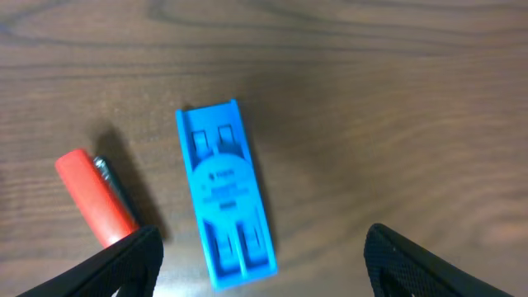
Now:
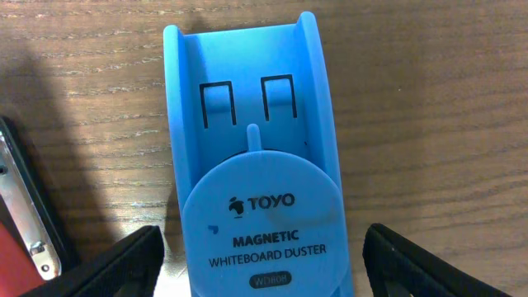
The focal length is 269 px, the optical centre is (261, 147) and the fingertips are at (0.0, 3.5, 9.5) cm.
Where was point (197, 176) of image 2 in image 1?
[194, 166]
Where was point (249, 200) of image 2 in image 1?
[216, 173]
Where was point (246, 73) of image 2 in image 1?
[211, 125]
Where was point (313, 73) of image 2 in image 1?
[237, 123]
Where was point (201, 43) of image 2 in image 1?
[190, 115]
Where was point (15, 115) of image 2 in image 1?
[106, 155]
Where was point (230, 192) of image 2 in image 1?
[208, 171]
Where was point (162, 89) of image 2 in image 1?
[175, 136]
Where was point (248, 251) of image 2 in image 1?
[218, 194]
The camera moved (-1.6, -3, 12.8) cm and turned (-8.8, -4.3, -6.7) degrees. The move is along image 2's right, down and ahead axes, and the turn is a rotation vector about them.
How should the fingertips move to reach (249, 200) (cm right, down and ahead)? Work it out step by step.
Match in image 1: (216, 173)
Lens distortion: small
Corrected for the turn = (216, 173) rotated by (8.8, 4.3, 6.7) degrees = (236, 127)
Shift in y = 127 - 200 = -73 px
Pixels from centre = 127 - 147 = -20 px
Depth = (focal length * move down - pixels from centre * move ahead) / shift = (269 * (-3) - (-20) * 12.8) / (-73) = (-807 - (-256)) / (-73) = -551 / (-73) = 7.5 cm
Right of the camera = (x - centre x) * depth / focal length = (249 - 261) * 7.5 / 269 = -0.3 cm
Down from the camera = (y - centre y) * depth / focal length = (200 - 147) * 7.5 / 269 = 1.5 cm
From the fingertips = (right, down, depth) - fingertips = (-0.3, 1.5, 7.5) - (0.0, 3.5, 9.5) = (-0.3, -2.0, -2.0) cm
Between the fingers? no
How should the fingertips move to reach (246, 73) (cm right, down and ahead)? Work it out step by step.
Match in image 1: (211, 125)
Lens distortion: small, but the shift is too small to rely on once the turn is undone
Estimated depth ~ 9.6 cm
Right of the camera = (x - centre x) * depth / focal length = (246 - 261) * 9.6 / 269 = -0.5 cm
Down from the camera = (y - centre y) * depth / focal length = (73 - 147) * 9.6 / 269 = -2.6 cm
From the fingertips = (right, down, depth) - fingertips = (-0.5, -2.6, 9.6) - (0.0, 3.5, 9.5) = (-0.5, -6.1, 0.1) cm
Between the fingers? no
